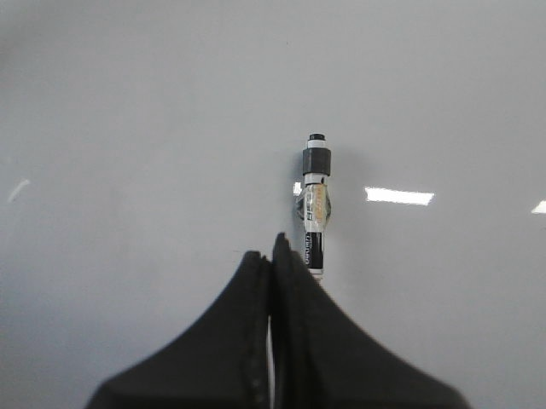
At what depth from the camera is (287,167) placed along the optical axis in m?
0.363

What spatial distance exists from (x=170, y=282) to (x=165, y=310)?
0.023 metres

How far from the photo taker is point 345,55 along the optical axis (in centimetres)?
37.4

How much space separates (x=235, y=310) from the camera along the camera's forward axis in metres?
0.087

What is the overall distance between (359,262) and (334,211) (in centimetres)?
4.8

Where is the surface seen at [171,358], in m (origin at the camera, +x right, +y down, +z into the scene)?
(-0.016, 0.027, 0.066)

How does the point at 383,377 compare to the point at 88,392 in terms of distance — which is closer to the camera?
the point at 383,377

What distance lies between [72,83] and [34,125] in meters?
0.047

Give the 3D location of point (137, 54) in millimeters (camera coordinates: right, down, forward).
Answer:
(-119, -114, 367)

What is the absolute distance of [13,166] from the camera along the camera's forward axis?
1.158ft

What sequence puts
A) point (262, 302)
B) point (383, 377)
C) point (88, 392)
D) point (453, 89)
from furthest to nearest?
1. point (453, 89)
2. point (88, 392)
3. point (262, 302)
4. point (383, 377)

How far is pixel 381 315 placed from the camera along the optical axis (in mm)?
353

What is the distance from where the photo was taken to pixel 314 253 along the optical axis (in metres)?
0.326

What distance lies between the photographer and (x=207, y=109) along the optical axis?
36.5 cm

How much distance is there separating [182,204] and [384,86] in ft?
0.672

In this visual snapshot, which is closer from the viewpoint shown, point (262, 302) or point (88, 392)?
point (262, 302)

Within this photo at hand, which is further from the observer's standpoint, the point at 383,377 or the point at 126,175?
the point at 126,175

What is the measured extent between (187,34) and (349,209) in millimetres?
209

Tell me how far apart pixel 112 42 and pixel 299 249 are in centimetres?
24.3

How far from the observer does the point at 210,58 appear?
0.369 m

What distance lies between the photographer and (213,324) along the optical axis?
0.265 feet

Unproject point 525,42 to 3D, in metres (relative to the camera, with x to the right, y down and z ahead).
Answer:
(0.227, -0.129, 0.379)

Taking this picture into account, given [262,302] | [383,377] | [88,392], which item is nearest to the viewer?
[383,377]
